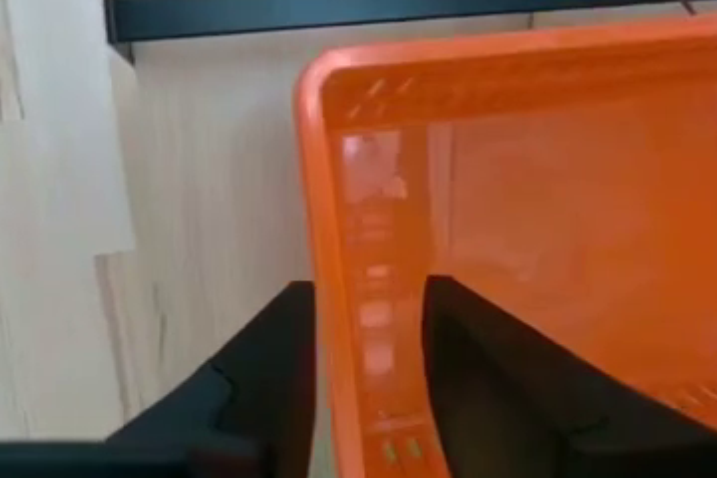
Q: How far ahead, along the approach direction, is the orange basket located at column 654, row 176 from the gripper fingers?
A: Still 3.5 in.
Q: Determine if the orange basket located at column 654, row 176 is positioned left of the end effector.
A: no
